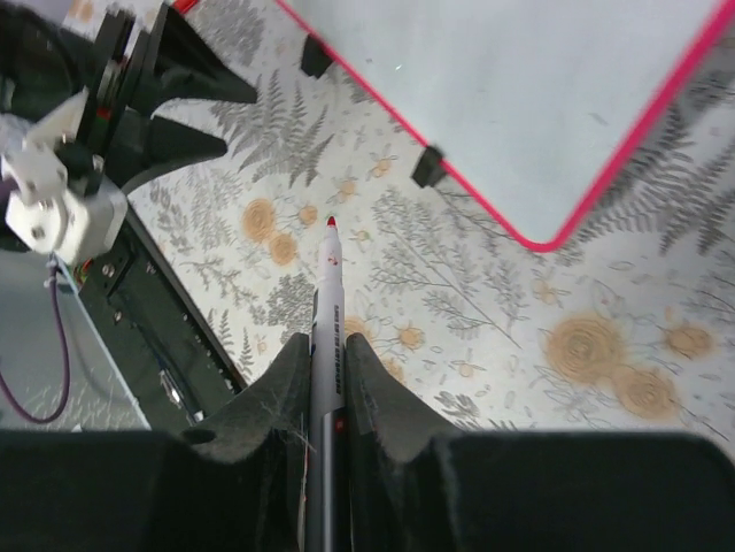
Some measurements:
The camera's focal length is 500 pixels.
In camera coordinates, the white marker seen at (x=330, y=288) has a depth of 15.4 cm.
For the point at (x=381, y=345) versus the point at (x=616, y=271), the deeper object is the point at (x=381, y=345).
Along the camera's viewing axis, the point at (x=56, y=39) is 24.5 cm out.
